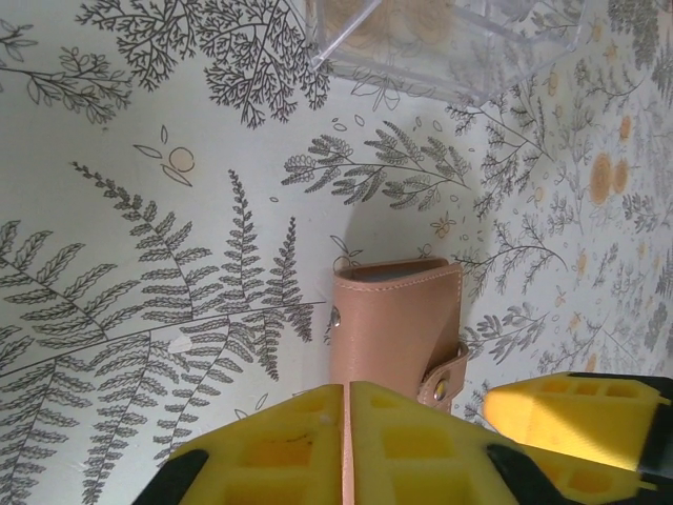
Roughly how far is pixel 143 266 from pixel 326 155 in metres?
0.075

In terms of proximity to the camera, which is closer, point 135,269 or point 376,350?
point 135,269

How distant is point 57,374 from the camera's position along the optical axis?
0.364ft

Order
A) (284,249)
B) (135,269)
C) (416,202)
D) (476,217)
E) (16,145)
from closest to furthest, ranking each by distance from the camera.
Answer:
(16,145) → (135,269) → (284,249) → (416,202) → (476,217)

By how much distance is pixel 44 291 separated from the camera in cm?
10.7

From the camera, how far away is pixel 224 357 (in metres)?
0.141

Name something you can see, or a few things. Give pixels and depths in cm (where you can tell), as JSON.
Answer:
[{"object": "card holder", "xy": [394, 326], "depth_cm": 15.6}, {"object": "clear box", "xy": [452, 42]}]

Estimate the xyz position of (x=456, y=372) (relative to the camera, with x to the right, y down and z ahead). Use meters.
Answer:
(0.054, 0.055, 0.189)

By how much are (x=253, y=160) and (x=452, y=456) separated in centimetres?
10.8

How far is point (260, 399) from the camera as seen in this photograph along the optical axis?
15.3 cm

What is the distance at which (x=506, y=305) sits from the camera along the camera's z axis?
253mm

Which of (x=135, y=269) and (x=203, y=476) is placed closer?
(x=203, y=476)

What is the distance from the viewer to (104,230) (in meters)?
0.113

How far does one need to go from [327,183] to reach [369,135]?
0.095 feet

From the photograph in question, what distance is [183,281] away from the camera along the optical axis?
12.9 cm

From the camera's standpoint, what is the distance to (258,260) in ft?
0.473

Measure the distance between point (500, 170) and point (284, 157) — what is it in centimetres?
13.8

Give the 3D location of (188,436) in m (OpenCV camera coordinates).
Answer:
(-0.051, 0.062, 0.137)
